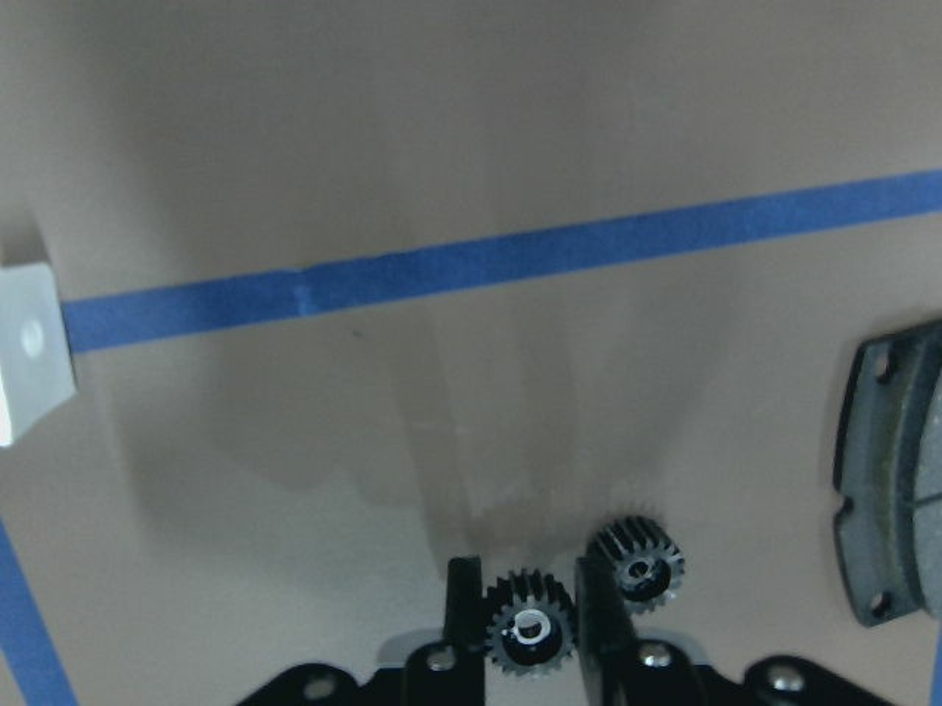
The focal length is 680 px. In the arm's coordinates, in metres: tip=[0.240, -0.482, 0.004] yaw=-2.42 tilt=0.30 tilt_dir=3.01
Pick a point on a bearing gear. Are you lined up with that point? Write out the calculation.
Bearing gear: pixel (532, 611)
Where the gripper would land: (527, 599)
Gap right in the image: about -0.003 m
Gap up in the image: about 0.006 m
Image right, in the arm's axes = (cos(yaw), sin(yaw)) = (cos(-2.42), sin(-2.42)) = (-0.751, -0.661)
Image up, in the arm's axes = (-sin(yaw), cos(yaw)) = (0.661, -0.751)
Move = gap right * image right + gap up * image up = -0.003 * (-0.751, -0.661) + 0.006 * (0.661, -0.751) = (0.006, -0.003) m
Goal = tip + move = (0.240, -0.482) + (0.006, -0.003) = (0.246, -0.485) m
Distance to move = sqrt(0.006^2 + (-0.003)^2) = 0.007 m
Lined up (within 0.02 m)? 0.007 < 0.02, so yes
